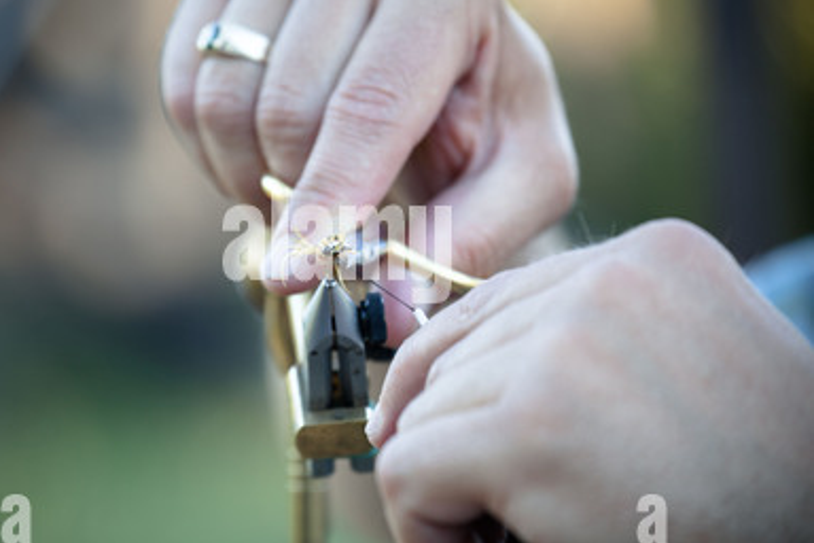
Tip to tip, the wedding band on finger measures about 0.02 m.
